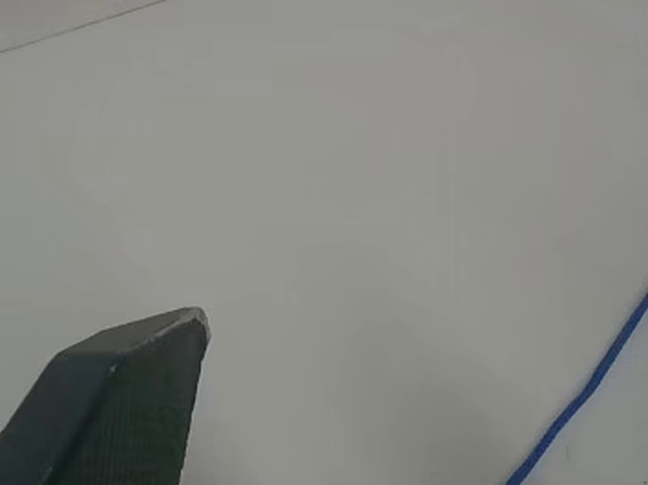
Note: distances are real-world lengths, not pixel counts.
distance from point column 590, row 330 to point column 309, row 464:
8 cm
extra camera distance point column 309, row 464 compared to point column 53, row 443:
9 cm
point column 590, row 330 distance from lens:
18 cm
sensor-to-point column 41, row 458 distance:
6 cm
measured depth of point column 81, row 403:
7 cm
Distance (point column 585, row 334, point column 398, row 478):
6 cm
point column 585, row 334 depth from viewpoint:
18 cm
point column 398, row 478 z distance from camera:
15 cm
